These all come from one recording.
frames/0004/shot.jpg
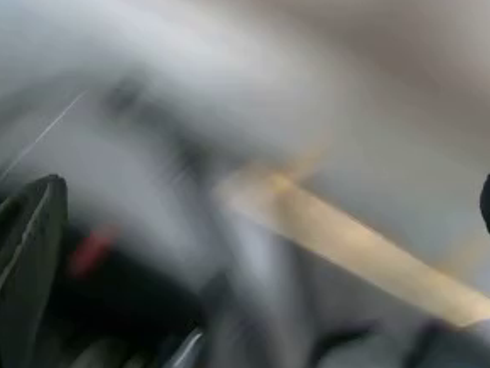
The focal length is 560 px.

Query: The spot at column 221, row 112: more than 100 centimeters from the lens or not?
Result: No
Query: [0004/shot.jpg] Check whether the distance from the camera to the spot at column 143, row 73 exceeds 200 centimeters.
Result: No
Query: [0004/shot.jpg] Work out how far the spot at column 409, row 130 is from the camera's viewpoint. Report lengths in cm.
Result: 78.6 centimeters
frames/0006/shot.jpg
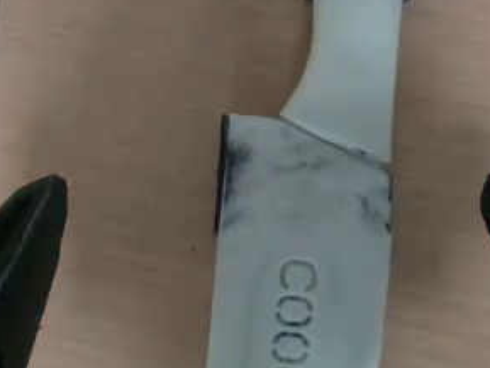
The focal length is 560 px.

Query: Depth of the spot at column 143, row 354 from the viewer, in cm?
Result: 17.2 centimeters
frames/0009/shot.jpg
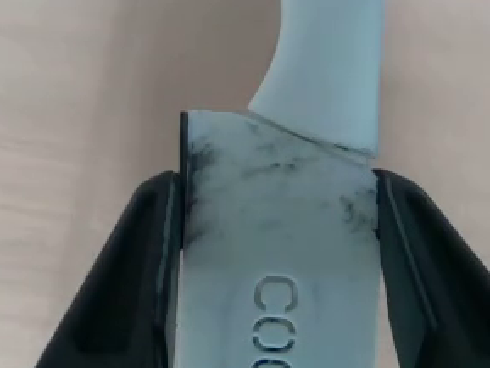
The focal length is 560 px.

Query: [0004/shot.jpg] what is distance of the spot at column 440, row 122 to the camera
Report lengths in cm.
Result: 77.7 centimeters
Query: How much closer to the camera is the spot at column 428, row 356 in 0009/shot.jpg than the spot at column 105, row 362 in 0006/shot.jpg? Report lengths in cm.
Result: 7.8 centimeters
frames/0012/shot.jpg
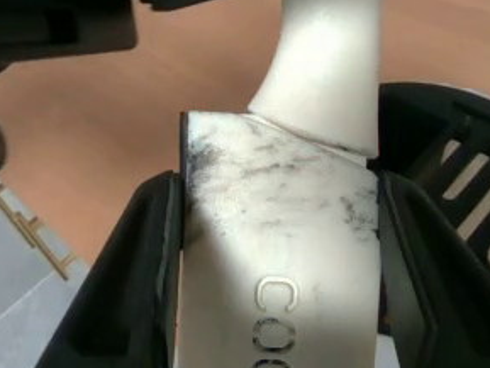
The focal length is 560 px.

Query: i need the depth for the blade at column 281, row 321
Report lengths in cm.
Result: 12.2 centimeters
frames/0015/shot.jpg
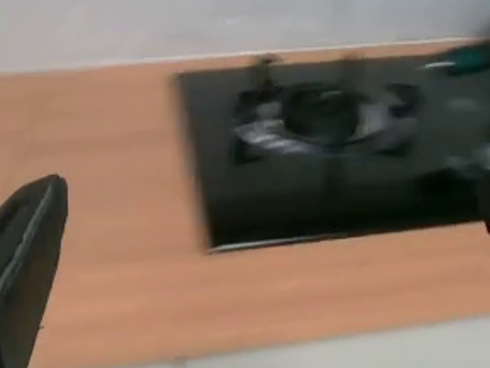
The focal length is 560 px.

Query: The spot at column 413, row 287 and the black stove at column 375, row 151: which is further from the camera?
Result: The black stove at column 375, row 151
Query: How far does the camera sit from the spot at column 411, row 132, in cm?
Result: 71.3 centimeters
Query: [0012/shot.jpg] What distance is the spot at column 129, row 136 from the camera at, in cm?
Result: 62.6 centimeters
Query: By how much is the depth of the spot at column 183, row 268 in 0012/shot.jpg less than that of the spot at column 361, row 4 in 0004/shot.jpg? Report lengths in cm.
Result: 69.2 centimeters
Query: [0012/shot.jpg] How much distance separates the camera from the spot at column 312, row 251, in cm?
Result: 12.3 centimeters
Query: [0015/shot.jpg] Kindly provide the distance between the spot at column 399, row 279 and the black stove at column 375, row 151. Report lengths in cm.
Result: 22.2 centimeters
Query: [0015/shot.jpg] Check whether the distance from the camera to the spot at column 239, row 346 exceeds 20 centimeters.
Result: Yes
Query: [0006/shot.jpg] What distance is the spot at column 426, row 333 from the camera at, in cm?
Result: 17.3 centimeters
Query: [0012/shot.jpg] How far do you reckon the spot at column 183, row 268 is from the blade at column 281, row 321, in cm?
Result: 2.5 centimeters
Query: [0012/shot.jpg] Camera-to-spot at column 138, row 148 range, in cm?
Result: 61.0 centimeters
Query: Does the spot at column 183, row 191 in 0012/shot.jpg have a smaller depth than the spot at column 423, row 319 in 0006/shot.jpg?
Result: Yes
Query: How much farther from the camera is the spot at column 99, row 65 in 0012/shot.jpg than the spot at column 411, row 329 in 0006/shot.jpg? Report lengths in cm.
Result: 54.8 centimeters
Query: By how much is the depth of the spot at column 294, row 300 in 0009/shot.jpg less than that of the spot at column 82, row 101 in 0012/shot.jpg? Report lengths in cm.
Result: 55.2 centimeters
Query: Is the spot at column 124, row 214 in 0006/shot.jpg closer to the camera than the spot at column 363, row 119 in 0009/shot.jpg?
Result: No
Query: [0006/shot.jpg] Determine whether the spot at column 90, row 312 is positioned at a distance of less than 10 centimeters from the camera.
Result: No
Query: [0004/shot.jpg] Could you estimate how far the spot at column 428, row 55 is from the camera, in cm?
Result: 78.9 centimeters
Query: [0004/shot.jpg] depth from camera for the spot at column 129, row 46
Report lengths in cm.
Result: 89.2 centimeters
